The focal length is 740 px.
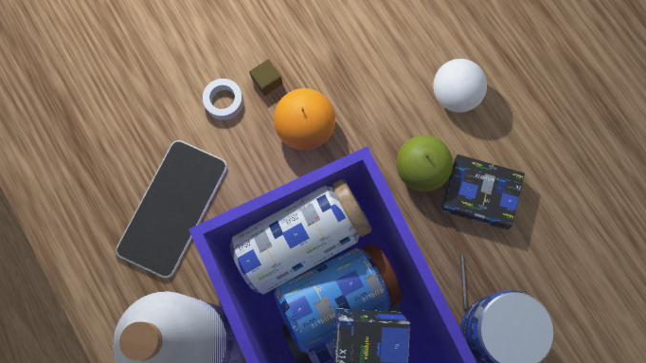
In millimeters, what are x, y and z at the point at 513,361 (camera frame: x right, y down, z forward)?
(197, 186, 765)

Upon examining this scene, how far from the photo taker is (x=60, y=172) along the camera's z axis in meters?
0.949

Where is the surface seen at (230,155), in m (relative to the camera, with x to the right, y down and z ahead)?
(-0.116, -0.032, 0.946)

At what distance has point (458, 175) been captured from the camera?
90.2 centimetres

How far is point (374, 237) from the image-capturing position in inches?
36.01

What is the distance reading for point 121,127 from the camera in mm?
959

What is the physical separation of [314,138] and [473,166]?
197 millimetres

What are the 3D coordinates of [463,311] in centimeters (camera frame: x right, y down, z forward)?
(17.0, 15.7, 89.5)

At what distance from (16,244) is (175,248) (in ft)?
2.646

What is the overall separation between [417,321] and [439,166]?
18.8cm

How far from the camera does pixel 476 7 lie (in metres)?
0.980

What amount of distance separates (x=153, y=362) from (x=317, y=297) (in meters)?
0.200

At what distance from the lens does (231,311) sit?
73.6cm

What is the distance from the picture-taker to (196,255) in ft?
3.020

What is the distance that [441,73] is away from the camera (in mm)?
904

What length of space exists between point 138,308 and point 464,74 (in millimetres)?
470

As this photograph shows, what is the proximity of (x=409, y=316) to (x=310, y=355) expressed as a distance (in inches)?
5.37

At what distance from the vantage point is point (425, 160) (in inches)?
34.31
